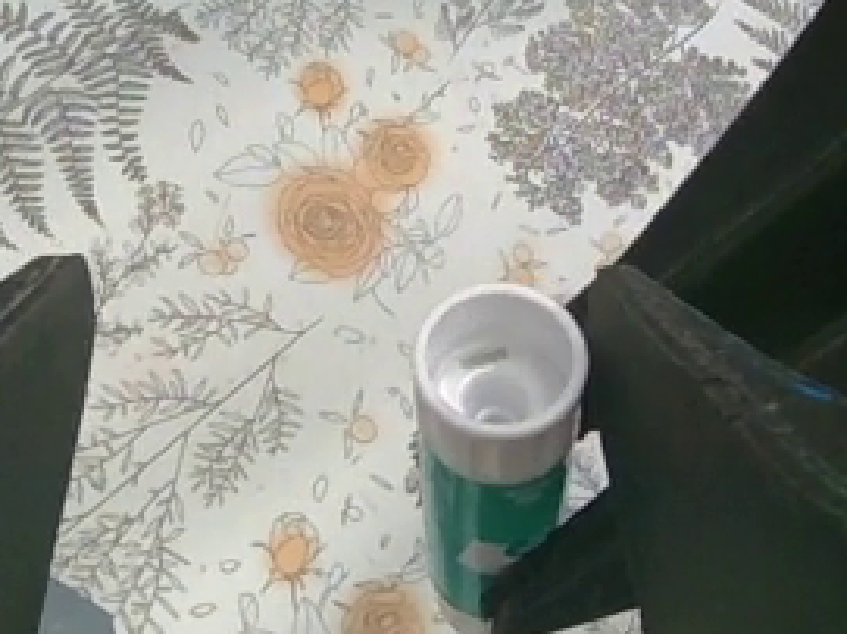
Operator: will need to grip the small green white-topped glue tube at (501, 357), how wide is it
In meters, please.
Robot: 0.018 m.
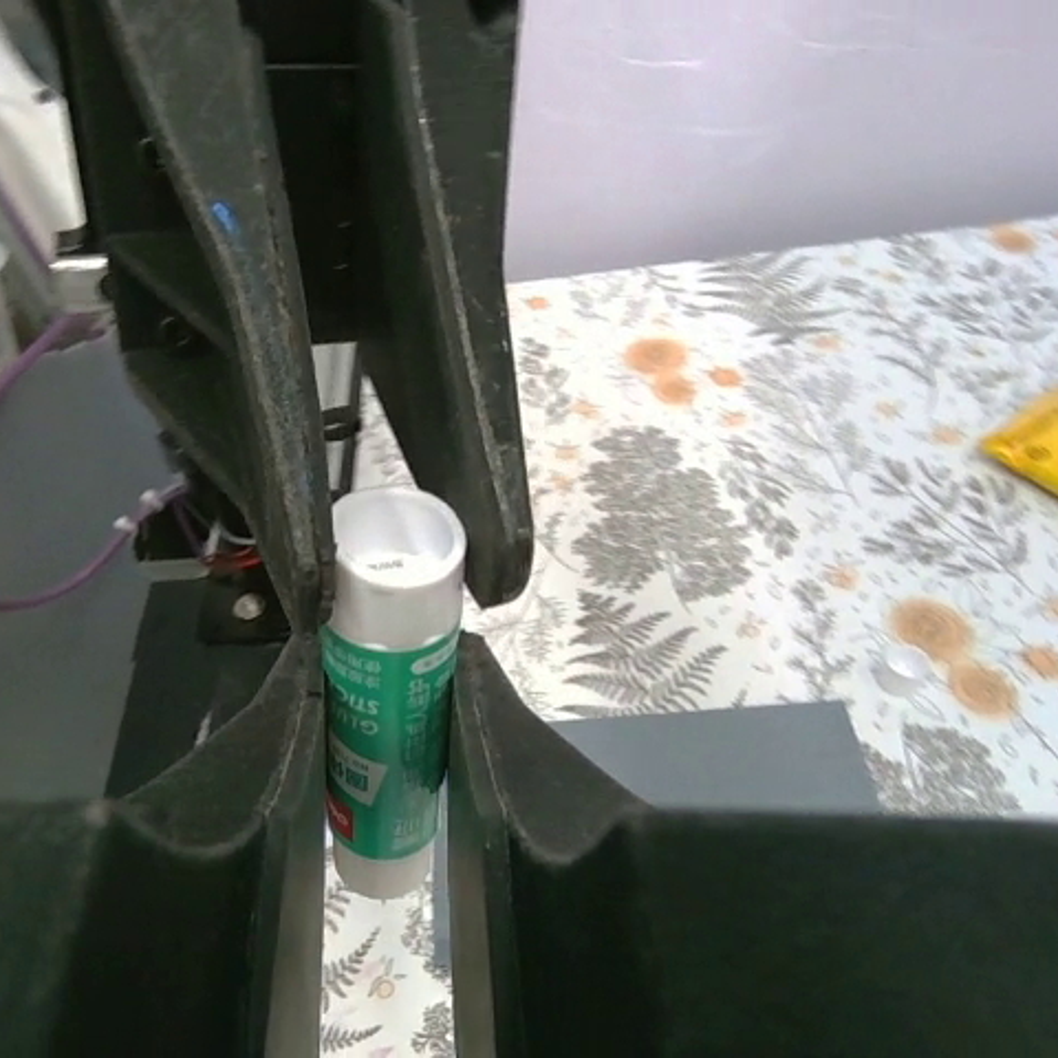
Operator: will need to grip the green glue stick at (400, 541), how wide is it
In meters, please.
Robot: 0.017 m.
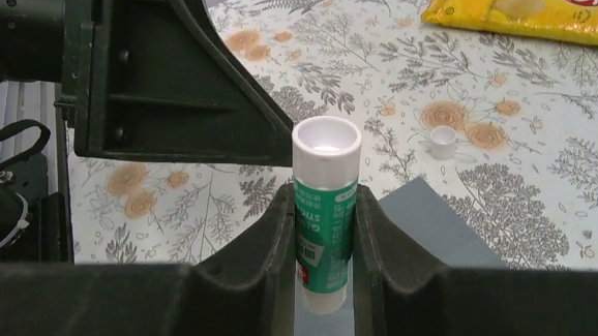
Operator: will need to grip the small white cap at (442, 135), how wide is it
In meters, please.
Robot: 0.019 m.
